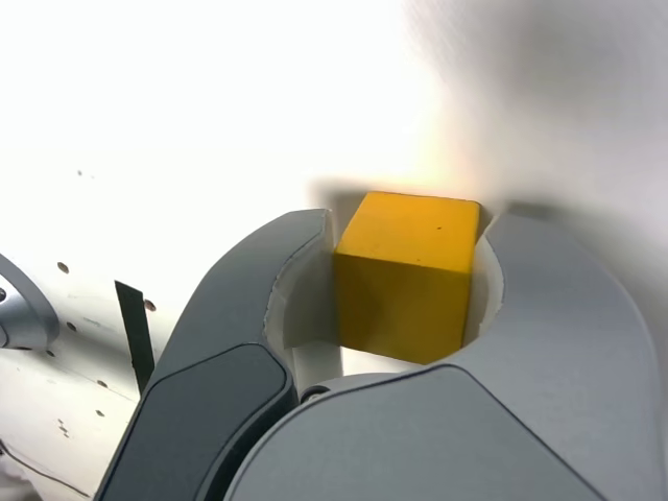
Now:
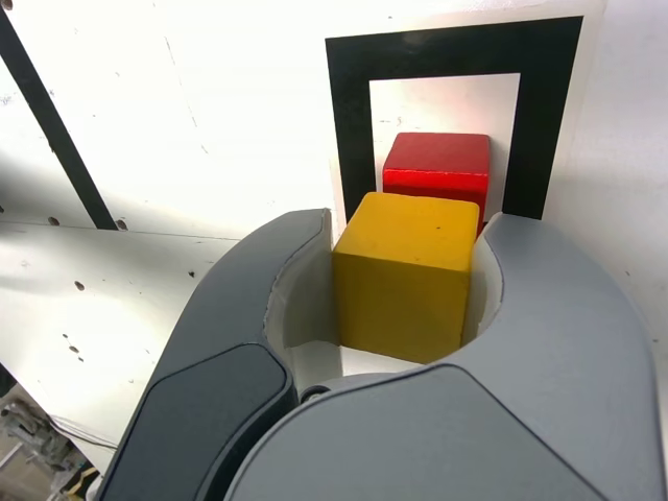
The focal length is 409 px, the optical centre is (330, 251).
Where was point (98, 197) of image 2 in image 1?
hidden
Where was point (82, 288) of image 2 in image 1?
[102, 415]
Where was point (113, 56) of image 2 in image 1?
hidden
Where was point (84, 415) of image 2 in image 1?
[40, 454]
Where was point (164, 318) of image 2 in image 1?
hidden
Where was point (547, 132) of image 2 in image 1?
out of view
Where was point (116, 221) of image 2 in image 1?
hidden
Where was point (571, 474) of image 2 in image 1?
on the gripper
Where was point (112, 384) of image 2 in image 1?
[88, 457]
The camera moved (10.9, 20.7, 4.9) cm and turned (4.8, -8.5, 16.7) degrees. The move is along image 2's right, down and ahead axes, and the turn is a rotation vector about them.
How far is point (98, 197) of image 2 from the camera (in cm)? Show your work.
In image 1: hidden, so can't triangulate
Depth ≈ 27.3 cm
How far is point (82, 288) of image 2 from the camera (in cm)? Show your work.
In image 1: (102, 415)
Lens distortion: small
Corrected for the turn = (102, 415) rotated by (-4.8, 8.5, -16.7) degrees = (226, 494)
Shift in y = 494 - 288 = 206 px
Pixels from centre = 494 - 251 = 243 px
Depth = (focal length * move down - pixels from centre * move ahead) / shift = (409 * 20.7 - 243 * 4.9) / 206 = (8466.3 - 1190.7) / 206 = 7275.6 / 206 = 35.3 cm
